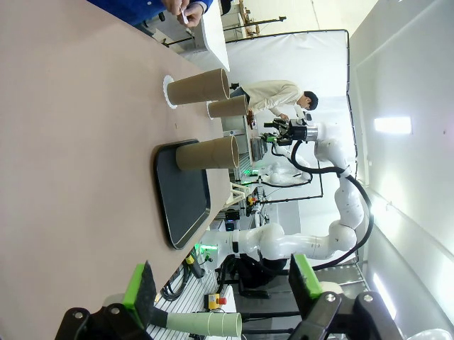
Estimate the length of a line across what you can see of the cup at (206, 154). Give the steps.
True size: about 6.9 cm
Edge pixels: (206, 141), (207, 168)
Size in pixels = sqrt((207 - 206)^2 + (168 - 141)^2) = 27 px
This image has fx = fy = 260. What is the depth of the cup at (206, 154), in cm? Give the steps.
Distance from the camera = focal length * true size / size in pixels = 260 * 6.9 / 27 = 66.4 cm
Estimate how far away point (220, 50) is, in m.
1.501
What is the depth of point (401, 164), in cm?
261.2
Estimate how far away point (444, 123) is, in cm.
168.0
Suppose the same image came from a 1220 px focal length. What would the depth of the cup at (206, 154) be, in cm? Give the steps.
Distance from the camera = focal length * true size / size in pixels = 1220 * 6.9 / 27 = 311.8 cm
